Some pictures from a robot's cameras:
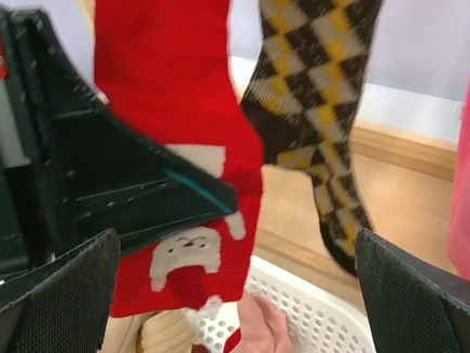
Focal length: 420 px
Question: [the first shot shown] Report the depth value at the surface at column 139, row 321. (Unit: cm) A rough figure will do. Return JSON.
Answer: {"answer_cm": 40}

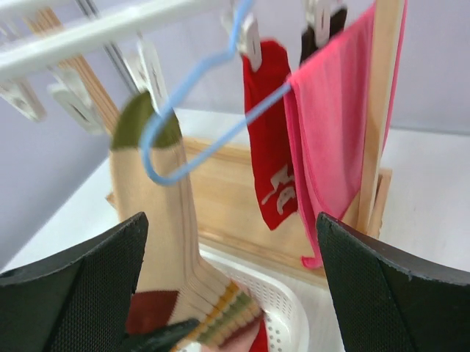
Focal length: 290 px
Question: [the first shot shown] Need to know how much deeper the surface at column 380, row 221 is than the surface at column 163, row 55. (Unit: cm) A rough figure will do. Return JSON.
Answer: {"answer_cm": 29}

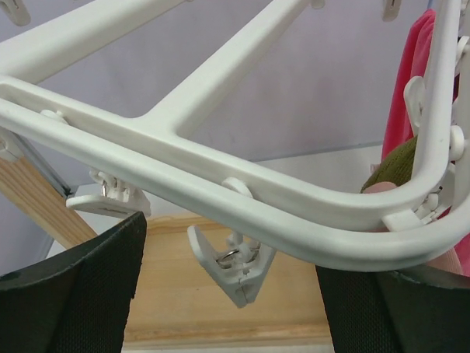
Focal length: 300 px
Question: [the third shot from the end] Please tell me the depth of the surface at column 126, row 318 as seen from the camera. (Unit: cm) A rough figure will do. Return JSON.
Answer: {"answer_cm": 39}

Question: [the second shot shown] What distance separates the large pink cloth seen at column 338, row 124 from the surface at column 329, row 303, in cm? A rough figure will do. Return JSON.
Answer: {"answer_cm": 31}

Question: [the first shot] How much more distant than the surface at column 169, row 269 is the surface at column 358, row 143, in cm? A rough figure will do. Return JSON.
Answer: {"answer_cm": 36}

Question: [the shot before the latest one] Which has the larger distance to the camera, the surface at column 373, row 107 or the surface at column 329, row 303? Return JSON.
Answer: {"answer": "surface at column 329, row 303"}

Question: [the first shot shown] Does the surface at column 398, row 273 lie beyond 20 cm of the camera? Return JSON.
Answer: {"answer": false}

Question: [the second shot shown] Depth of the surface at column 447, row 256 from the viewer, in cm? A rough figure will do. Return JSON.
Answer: {"answer_cm": 45}

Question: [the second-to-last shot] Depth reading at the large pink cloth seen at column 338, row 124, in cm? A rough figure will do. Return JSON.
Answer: {"answer_cm": 28}

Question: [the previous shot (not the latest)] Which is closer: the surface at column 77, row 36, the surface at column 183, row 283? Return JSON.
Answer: {"answer": "surface at column 77, row 36"}

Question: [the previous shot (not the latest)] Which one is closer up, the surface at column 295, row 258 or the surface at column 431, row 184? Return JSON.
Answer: {"answer": "surface at column 295, row 258"}

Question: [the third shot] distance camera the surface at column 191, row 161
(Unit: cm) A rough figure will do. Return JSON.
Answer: {"answer_cm": 10}

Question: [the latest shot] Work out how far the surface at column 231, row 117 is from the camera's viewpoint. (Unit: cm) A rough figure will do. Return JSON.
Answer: {"answer_cm": 68}

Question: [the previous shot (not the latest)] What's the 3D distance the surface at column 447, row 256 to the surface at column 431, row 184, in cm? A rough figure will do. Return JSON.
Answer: {"answer_cm": 15}

